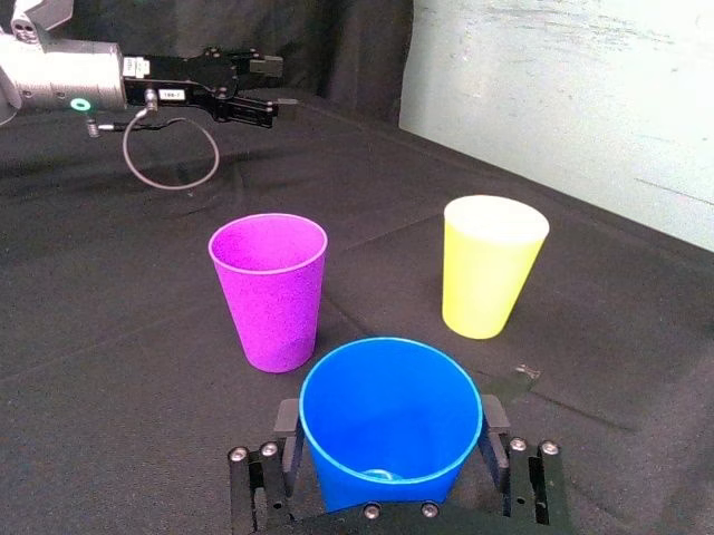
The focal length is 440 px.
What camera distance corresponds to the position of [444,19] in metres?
0.882

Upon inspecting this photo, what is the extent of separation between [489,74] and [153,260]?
0.734 m

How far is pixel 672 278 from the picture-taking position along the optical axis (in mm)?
371

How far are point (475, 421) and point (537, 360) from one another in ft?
0.491

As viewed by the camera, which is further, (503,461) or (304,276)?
(304,276)

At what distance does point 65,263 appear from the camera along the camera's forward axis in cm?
35.7

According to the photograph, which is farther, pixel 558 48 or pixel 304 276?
pixel 558 48

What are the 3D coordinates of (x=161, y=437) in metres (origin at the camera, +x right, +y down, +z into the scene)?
(-0.105, 0.086, 0.229)

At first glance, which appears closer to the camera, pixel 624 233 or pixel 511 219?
pixel 511 219

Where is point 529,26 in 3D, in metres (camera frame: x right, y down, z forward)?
(0.287, -0.425, 0.744)

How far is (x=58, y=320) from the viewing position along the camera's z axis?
11.85 inches

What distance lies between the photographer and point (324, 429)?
18.3cm

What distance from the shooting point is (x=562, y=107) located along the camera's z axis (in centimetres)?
73.9

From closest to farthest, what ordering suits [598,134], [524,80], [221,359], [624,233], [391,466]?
1. [391,466]
2. [221,359]
3. [624,233]
4. [598,134]
5. [524,80]

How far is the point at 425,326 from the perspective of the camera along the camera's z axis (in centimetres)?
31.1

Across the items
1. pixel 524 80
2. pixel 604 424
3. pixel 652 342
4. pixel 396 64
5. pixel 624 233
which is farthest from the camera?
pixel 396 64

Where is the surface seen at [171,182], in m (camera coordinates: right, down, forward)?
(-0.214, -0.104, 0.493)

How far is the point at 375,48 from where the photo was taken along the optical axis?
881 millimetres

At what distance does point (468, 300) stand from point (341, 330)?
3.45 inches

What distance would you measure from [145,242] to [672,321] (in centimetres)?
43.2

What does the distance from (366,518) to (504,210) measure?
0.718 ft

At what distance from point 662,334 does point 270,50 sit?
0.802m

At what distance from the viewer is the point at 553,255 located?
0.394 meters
